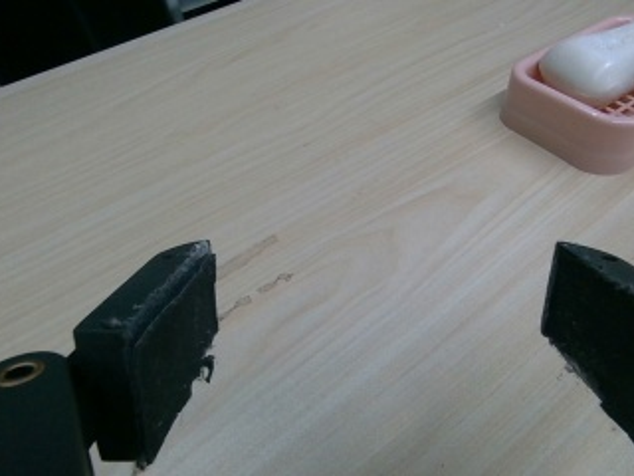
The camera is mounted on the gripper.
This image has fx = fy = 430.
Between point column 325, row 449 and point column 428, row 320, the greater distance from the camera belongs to point column 428, row 320.
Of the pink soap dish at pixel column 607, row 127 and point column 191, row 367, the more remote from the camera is the pink soap dish at pixel column 607, row 127.
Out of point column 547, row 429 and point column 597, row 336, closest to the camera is point column 597, row 336.
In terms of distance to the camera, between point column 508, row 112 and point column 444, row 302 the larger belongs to point column 508, row 112.
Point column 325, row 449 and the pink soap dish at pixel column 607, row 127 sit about 211 millimetres from each other.
